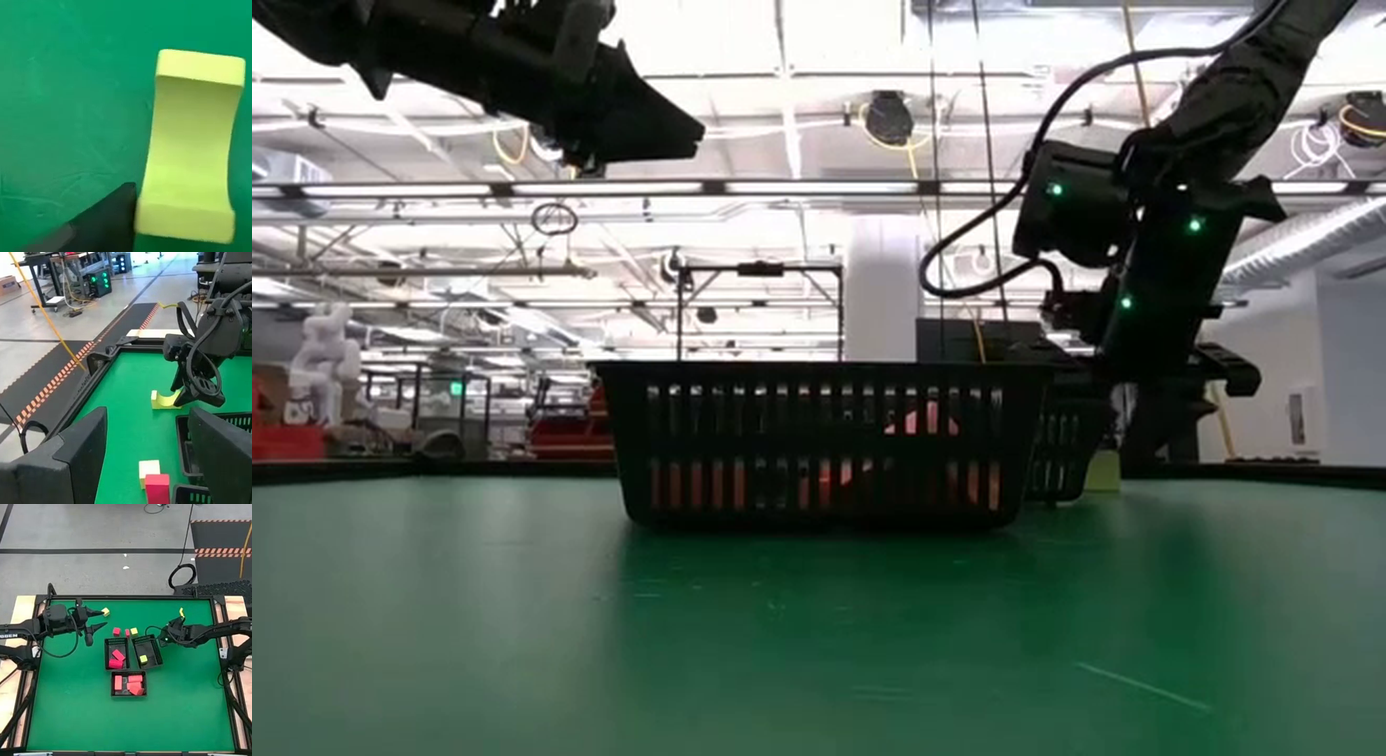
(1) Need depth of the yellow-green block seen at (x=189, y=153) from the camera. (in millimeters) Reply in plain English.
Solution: The distance between the lens and the yellow-green block seen at (x=189, y=153) is 109 mm.
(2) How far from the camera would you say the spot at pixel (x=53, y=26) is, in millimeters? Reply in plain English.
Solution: By my estimate, the spot at pixel (x=53, y=26) is 144 mm from the camera.
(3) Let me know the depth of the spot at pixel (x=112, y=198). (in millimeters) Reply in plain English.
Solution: The z-distance from the camera to the spot at pixel (x=112, y=198) is 88 mm.
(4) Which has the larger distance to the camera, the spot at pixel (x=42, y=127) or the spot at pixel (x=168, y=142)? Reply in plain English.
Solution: As for the spot at pixel (x=42, y=127) and the spot at pixel (x=168, y=142), the farther away is the spot at pixel (x=42, y=127).
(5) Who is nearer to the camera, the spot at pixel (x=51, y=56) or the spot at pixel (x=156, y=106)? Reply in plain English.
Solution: Weighing the spot at pixel (x=51, y=56) against the spot at pixel (x=156, y=106) for camera distance, the nearer is the spot at pixel (x=156, y=106).
